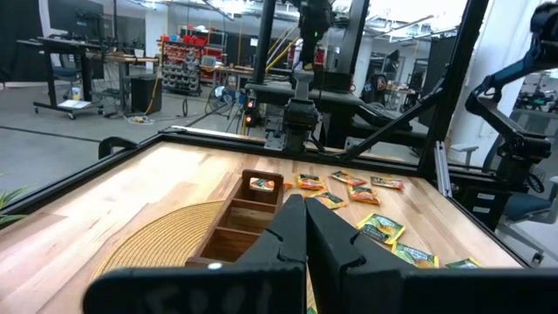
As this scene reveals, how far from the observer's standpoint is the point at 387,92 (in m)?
4.500

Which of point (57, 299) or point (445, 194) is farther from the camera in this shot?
point (445, 194)

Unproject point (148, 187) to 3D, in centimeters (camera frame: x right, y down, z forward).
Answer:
(-28.1, 6.0, 59.6)

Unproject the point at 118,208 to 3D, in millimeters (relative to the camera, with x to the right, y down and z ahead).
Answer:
(-296, 88, 508)

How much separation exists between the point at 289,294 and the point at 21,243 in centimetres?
51.6

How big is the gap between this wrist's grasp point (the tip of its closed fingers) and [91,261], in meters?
0.397

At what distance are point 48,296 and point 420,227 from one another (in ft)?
2.135

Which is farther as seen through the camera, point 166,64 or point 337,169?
point 166,64

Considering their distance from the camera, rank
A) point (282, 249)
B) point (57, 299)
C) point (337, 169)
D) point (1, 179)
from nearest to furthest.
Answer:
point (282, 249), point (57, 299), point (337, 169), point (1, 179)

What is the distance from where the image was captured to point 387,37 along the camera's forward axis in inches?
179.14

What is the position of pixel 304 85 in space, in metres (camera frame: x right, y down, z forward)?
(0.058, -0.188, 0.712)

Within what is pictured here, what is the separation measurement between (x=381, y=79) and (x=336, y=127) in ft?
11.214

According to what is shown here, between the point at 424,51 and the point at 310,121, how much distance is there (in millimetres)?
4519

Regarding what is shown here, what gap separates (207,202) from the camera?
22.25 inches

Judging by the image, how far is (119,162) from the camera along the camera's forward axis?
694 millimetres

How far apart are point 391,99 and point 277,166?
13.763 ft

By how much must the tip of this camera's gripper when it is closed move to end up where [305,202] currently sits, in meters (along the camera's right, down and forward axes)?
(-0.002, -0.004, -0.010)

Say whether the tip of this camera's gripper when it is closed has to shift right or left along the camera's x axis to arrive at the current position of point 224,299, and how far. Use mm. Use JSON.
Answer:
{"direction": "left", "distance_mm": 18}

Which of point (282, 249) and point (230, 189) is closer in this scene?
point (282, 249)

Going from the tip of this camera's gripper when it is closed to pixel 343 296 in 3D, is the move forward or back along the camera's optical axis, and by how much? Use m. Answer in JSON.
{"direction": "back", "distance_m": 0.048}

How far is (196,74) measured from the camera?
4.699m

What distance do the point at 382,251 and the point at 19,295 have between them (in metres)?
0.424

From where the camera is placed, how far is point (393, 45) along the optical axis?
456.7 cm

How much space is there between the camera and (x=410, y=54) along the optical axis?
4518 mm

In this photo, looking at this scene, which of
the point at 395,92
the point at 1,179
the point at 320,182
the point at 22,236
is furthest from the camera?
the point at 395,92

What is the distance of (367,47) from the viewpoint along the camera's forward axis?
463.6 cm

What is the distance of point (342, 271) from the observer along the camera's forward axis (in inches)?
2.42
